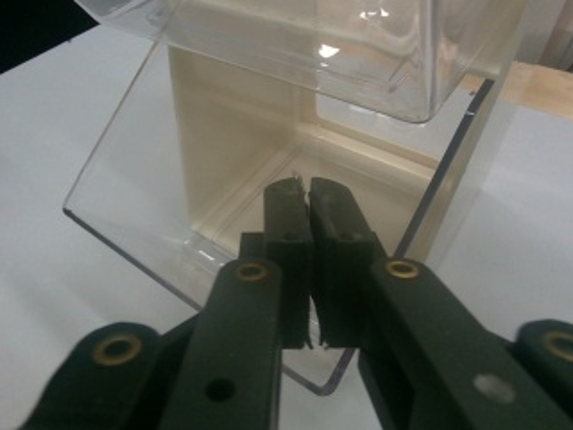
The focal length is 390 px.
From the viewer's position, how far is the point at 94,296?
0.214m

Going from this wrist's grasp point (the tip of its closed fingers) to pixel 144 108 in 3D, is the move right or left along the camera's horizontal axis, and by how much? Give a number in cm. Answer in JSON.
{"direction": "left", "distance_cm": 8.6}

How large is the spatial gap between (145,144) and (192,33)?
0.126 metres

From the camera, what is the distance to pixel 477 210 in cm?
23.6

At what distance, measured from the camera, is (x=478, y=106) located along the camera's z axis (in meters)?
0.117

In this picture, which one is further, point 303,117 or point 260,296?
point 303,117

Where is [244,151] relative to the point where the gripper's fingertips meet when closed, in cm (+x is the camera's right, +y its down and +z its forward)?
(-3.2, -4.6, 13.2)

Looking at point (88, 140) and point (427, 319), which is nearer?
point (427, 319)

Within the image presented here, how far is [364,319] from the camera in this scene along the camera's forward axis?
0.080m

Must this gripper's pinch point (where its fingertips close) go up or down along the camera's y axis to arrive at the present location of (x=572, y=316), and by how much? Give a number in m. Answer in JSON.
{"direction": "down", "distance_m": 0.043}

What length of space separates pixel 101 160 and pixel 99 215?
37 millimetres

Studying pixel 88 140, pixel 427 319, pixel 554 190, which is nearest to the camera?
pixel 427 319

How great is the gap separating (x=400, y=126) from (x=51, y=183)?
25.4 centimetres

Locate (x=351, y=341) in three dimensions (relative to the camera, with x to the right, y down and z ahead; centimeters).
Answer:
(1.4, 2.7, 8.3)

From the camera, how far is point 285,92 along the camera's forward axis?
0.256 meters

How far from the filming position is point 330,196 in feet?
0.330

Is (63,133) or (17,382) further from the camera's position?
(63,133)

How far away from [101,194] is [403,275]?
0.220 m

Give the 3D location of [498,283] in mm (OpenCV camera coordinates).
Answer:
(110, 36, 204)

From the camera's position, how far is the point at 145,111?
21.9 cm

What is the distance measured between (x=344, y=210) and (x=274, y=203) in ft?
0.058

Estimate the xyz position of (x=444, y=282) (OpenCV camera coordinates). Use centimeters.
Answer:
(8.3, 3.5, 20.6)

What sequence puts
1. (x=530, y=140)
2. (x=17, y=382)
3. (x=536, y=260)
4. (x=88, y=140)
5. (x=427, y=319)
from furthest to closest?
(x=88, y=140)
(x=530, y=140)
(x=536, y=260)
(x=17, y=382)
(x=427, y=319)

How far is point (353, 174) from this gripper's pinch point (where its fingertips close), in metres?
0.152

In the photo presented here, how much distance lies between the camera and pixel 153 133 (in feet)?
0.759

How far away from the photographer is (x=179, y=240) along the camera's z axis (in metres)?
0.234

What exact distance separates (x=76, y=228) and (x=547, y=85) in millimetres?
386
